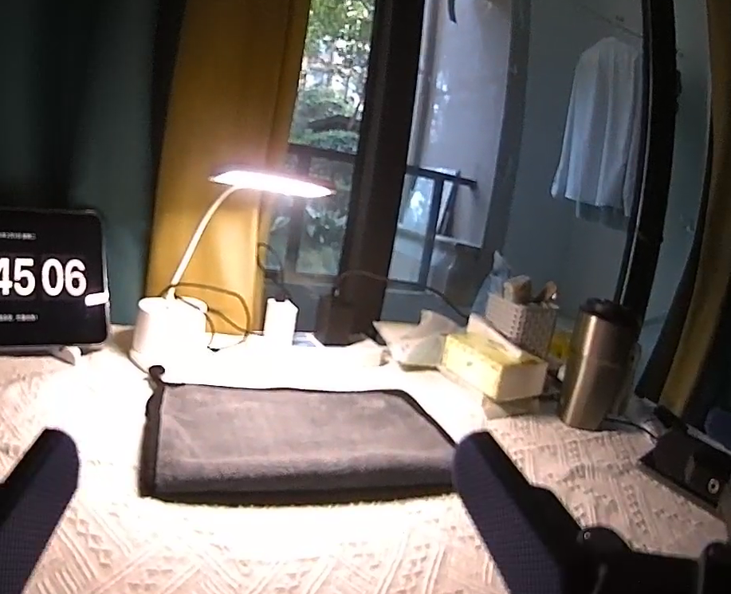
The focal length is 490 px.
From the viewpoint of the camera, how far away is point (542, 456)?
0.521 m

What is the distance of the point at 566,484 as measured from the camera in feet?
1.519

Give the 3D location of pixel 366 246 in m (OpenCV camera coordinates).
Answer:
(0.002, -0.086, 0.844)

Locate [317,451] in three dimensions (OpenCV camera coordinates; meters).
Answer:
(-0.040, 0.141, 0.431)

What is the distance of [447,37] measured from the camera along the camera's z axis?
260.5cm

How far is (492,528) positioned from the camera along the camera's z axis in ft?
0.321

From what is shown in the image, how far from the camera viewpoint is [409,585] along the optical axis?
0.300m

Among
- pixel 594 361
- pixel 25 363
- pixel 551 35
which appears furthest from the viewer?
pixel 551 35

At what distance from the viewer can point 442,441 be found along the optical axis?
0.487 metres

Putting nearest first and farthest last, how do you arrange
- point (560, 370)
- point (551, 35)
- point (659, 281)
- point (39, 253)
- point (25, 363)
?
1. point (25, 363)
2. point (39, 253)
3. point (560, 370)
4. point (659, 281)
5. point (551, 35)

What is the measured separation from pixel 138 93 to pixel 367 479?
20.51 inches

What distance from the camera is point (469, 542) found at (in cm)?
35.9

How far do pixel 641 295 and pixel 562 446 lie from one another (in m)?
0.880

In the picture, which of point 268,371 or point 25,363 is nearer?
point 25,363

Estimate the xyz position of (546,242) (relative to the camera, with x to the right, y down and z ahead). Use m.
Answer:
(0.980, -0.284, 2.490)

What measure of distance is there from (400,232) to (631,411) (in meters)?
2.402

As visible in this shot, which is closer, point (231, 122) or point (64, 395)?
point (64, 395)

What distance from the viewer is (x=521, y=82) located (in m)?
2.391

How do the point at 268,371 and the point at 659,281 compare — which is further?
the point at 659,281

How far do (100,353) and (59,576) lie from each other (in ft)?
1.217

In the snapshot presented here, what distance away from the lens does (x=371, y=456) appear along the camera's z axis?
0.417 m

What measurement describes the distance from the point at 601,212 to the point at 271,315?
1.843 metres

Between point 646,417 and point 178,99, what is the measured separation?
769 mm
